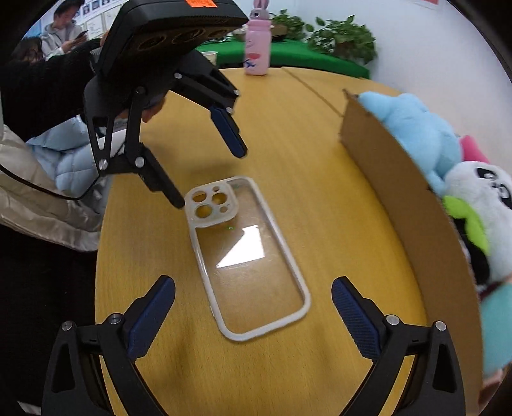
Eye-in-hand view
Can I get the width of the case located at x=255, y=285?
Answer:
Probably around 8.3 centimetres.
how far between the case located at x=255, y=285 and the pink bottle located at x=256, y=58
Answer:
Looks like 58.0 centimetres.
